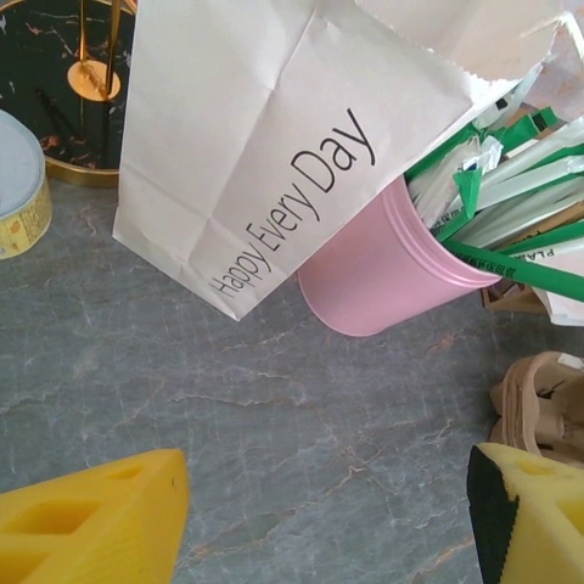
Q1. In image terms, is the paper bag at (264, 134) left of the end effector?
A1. Yes

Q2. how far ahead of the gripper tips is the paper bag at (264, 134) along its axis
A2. That'd be 13.1 centimetres.

